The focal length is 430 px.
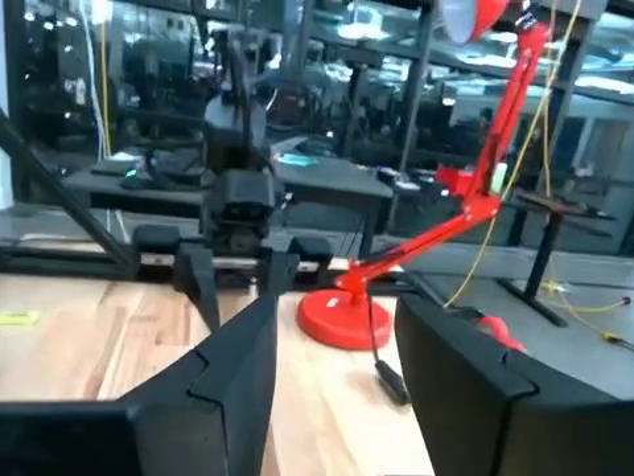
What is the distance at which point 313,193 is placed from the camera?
1.04 metres

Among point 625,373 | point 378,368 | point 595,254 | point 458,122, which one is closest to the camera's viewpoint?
point 378,368

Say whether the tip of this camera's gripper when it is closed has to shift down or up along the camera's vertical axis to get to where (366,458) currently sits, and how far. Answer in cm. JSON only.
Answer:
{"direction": "down", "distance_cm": 19.8}

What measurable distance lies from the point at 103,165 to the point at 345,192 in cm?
63.2

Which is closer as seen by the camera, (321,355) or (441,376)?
(441,376)

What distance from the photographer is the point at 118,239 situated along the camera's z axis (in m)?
0.67

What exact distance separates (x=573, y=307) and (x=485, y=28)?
11.227 feet

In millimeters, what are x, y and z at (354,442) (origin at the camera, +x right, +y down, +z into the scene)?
(38, 210, 439)

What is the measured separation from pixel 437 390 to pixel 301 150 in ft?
4.68

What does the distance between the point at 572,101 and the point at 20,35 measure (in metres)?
4.95

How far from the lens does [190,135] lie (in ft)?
11.39

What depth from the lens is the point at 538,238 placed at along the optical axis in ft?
15.39

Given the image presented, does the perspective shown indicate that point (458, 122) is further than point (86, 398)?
Yes

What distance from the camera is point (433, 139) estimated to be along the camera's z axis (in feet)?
12.33

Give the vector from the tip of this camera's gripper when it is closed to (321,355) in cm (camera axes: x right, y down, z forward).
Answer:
(-0.1, 13.9, 46.9)

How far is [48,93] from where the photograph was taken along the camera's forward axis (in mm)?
3124

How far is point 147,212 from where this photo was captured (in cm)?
97.1

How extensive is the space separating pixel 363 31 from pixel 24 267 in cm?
356.3

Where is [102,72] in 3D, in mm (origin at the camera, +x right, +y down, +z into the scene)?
(-1629, -1257, 3169)

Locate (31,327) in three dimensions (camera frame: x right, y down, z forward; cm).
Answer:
(-35.5, 11.1, 51.4)

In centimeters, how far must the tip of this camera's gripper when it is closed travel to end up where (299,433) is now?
37.4

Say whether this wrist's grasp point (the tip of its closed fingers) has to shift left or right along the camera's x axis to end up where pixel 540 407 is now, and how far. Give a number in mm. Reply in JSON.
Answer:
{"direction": "right", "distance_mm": 22}

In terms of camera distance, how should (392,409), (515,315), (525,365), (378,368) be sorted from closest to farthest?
(525,365) < (392,409) < (378,368) < (515,315)

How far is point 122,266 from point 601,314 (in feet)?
12.08

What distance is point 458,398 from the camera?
7.3 cm

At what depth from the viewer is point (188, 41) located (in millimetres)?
3273
